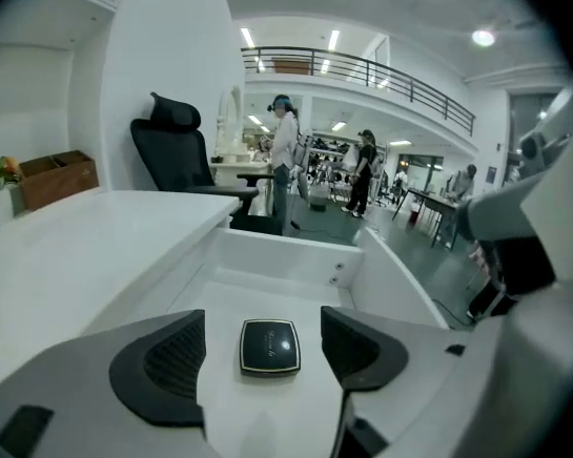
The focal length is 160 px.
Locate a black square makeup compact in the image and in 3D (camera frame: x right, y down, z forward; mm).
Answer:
[269, 346], at (-15, 128, 147)

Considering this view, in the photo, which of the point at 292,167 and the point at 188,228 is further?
the point at 292,167

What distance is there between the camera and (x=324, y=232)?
7.219 feet

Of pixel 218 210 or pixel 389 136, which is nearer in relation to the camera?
pixel 218 210

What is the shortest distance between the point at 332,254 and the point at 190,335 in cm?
23.3

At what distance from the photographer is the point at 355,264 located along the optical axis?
10.25 inches

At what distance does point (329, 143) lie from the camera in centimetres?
387.3

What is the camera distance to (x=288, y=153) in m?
1.690

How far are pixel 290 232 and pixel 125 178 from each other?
69.51 inches

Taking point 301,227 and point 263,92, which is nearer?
point 301,227

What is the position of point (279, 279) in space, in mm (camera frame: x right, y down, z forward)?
(-12, 92, 278)

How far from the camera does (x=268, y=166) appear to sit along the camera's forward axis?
1687 mm

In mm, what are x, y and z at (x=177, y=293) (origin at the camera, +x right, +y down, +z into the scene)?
(-163, 98, 193)

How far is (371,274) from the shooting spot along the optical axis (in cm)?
21.6

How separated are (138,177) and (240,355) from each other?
84.3 cm

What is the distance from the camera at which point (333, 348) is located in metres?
0.071

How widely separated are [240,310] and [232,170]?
49.96 inches

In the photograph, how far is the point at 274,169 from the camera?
5.838 feet
